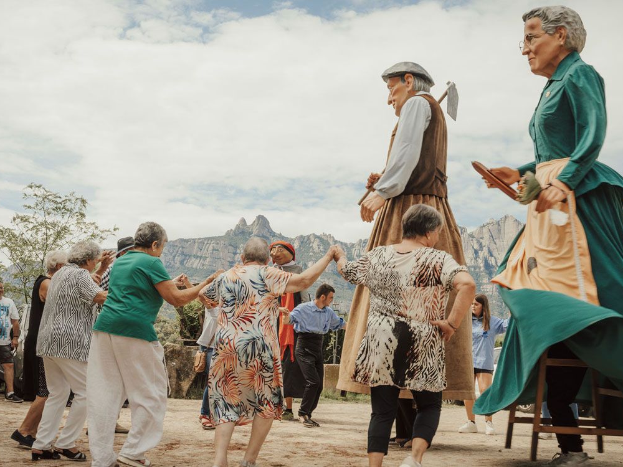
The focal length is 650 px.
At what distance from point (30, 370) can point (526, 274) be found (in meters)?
4.59

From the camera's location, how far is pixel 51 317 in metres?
5.58

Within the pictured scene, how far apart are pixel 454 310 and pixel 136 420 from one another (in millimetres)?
2449

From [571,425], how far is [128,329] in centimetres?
300

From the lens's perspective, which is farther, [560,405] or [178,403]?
[178,403]

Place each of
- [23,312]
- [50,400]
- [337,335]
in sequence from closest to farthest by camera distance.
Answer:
1. [50,400]
2. [23,312]
3. [337,335]

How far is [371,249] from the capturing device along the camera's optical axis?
4.51 metres

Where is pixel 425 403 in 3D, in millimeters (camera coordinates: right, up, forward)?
(660, -988, 3778)

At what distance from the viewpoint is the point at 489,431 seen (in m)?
7.61

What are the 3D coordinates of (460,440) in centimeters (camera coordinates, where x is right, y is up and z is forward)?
(149, -207, 651)

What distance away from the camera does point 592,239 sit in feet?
12.0

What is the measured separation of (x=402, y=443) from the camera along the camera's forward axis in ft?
16.2

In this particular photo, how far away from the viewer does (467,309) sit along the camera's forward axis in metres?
3.84

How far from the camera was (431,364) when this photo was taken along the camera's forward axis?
147 inches

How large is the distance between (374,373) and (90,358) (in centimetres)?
224

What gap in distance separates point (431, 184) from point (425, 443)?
6.16 feet

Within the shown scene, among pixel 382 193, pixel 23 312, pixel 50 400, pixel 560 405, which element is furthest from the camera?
pixel 23 312

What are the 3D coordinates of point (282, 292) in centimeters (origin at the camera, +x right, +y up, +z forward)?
(-19, -39, 435)

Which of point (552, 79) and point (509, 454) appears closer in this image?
point (552, 79)

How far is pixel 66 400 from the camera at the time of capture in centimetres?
548

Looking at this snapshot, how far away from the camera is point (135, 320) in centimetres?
472

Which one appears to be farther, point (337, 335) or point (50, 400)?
point (337, 335)

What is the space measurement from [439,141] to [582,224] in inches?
55.4
